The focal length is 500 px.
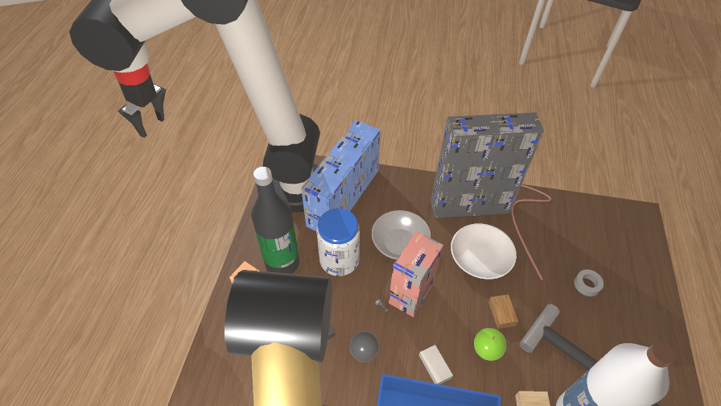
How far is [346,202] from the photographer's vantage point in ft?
3.742

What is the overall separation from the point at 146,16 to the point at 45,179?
1701mm

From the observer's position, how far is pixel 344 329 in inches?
39.91

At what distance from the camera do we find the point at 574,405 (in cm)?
84.8

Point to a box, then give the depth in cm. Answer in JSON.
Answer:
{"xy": [342, 173], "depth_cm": 107.2}

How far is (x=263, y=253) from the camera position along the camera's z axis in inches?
40.39

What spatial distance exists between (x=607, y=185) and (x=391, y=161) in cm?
94.7

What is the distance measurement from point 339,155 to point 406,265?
1.023 ft

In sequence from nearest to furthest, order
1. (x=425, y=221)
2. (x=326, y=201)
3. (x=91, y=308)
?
1. (x=326, y=201)
2. (x=425, y=221)
3. (x=91, y=308)

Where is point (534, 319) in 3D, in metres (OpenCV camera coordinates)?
(0.358, 0.239, 1.032)

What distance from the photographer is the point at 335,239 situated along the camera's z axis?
3.208 ft

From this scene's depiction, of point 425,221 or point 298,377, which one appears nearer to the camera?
point 298,377

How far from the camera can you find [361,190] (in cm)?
120.9

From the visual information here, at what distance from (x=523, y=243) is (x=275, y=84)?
0.646 m

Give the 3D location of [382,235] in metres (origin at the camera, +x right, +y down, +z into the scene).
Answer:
(0.050, 0.074, 1.142)

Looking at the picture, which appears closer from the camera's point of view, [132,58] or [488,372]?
[132,58]

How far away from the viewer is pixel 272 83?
931 mm

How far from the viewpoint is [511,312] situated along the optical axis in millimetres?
1016

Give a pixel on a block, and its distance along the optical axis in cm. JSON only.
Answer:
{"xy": [503, 311], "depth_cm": 101.7}
